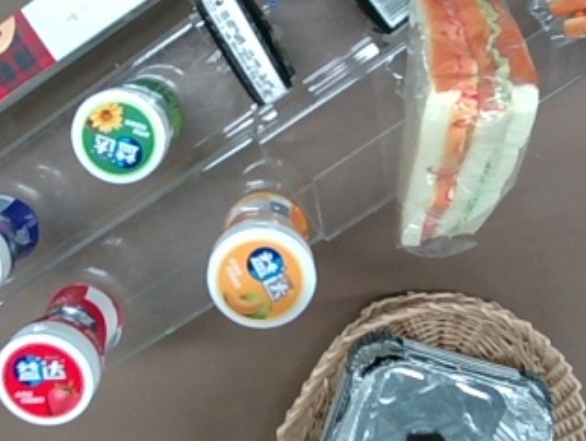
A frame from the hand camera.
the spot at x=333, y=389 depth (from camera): 0.59m
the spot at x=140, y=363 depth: 0.63m
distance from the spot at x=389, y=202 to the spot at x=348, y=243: 0.05m
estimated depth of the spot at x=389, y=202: 0.59m
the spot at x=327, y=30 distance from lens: 0.55m
